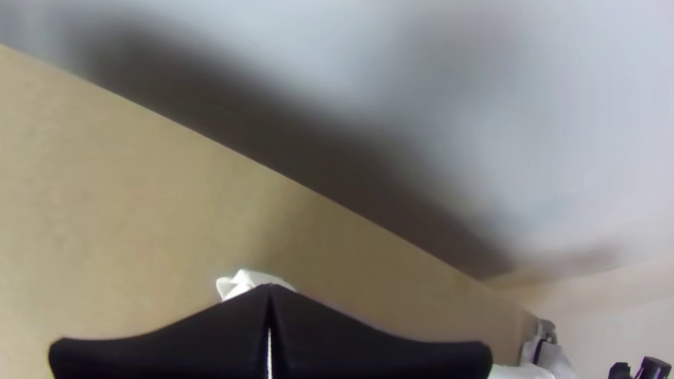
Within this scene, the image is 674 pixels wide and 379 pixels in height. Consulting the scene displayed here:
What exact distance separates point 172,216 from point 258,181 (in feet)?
0.24

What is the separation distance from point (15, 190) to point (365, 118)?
17.06 inches

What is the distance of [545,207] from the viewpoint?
584 millimetres

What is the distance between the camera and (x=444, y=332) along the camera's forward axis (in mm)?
357

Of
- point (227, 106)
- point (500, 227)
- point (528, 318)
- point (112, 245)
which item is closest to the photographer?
point (112, 245)

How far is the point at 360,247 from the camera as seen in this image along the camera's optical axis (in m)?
0.30

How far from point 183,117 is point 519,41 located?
1.716ft

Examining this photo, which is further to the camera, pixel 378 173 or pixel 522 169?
pixel 378 173

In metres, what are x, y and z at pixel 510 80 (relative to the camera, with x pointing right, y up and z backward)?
(0.226, 0.137, -0.358)

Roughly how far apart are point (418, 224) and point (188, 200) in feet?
2.04

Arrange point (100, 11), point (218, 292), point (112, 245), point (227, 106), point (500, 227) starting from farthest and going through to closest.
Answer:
point (500, 227), point (227, 106), point (100, 11), point (218, 292), point (112, 245)

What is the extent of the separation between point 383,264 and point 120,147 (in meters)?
0.25

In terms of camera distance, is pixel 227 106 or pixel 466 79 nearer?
pixel 466 79

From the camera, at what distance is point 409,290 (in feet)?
1.08

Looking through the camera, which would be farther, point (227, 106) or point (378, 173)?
point (378, 173)

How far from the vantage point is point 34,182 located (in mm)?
136

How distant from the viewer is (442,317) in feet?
1.18

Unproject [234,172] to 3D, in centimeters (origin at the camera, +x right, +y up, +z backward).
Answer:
(-7.6, 1.3, -23.6)

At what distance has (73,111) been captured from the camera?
16.4 centimetres

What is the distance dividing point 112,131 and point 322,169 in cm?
44.3

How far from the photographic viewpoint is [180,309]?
0.588 ft

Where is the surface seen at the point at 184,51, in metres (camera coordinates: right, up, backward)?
(-0.201, 0.196, -0.388)

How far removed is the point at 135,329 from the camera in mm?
156
